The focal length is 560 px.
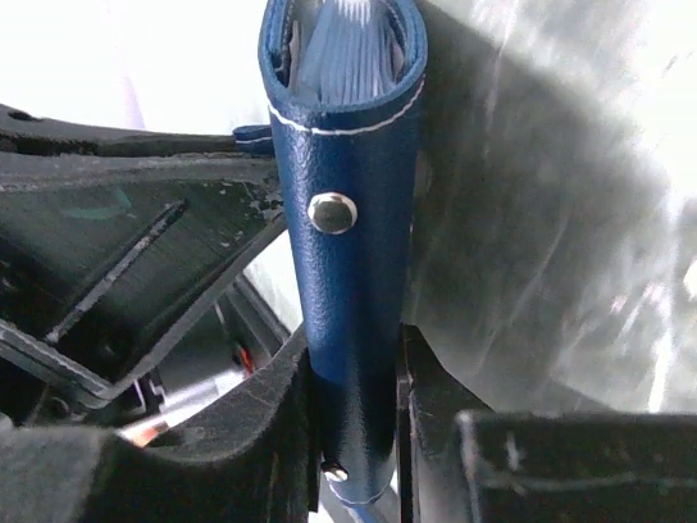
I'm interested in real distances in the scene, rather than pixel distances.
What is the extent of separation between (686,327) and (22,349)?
0.147 metres

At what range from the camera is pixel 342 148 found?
0.076m

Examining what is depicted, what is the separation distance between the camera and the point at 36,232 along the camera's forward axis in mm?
142

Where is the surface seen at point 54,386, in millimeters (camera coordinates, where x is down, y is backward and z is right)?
(33, -152, -78)

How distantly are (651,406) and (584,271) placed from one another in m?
0.027

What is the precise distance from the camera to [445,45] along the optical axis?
0.115 metres

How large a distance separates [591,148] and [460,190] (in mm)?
39

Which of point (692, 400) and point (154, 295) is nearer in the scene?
point (692, 400)

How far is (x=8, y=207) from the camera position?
0.453ft

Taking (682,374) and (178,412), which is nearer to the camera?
(682,374)

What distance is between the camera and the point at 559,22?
0.087 m

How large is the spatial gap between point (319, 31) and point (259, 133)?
58 millimetres

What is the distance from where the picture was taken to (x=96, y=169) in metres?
0.140

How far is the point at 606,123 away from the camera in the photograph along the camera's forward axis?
0.085 meters

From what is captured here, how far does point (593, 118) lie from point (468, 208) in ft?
0.135

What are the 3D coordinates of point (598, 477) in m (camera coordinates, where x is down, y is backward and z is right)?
(0.012, -0.030, 0.014)

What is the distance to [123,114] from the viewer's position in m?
0.594

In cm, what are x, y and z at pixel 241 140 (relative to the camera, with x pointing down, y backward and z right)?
(-3.3, -15.6, -2.9)

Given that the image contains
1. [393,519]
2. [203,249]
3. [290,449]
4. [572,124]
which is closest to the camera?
[290,449]

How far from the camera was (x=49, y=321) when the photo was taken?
0.147 metres

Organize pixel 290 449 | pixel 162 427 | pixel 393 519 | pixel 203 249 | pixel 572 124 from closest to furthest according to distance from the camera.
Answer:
pixel 290 449 → pixel 572 124 → pixel 203 249 → pixel 393 519 → pixel 162 427

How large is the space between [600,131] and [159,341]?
12.4 centimetres
